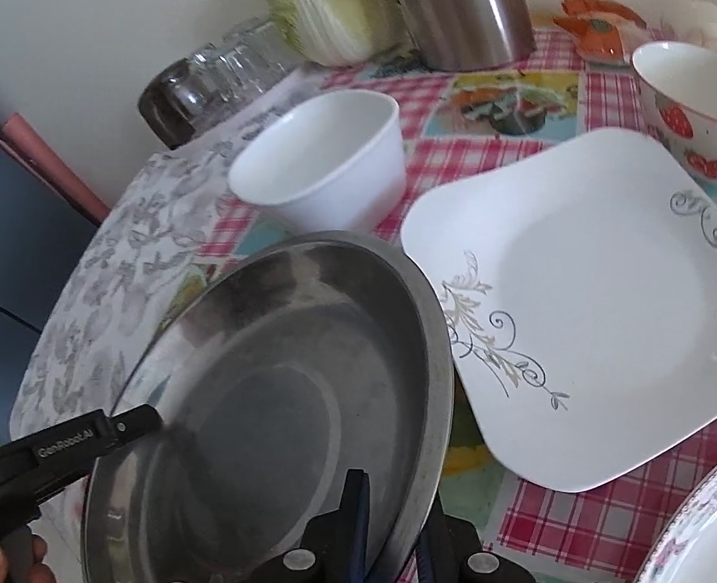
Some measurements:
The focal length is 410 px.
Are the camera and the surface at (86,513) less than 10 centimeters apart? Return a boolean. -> False
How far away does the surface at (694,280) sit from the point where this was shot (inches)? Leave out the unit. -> 5.9
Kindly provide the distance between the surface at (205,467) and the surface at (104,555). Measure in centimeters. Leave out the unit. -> 8.5
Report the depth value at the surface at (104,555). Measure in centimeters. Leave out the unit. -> 15.6
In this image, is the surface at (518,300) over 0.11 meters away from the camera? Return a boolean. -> True
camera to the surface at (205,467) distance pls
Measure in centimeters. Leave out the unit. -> 19.3
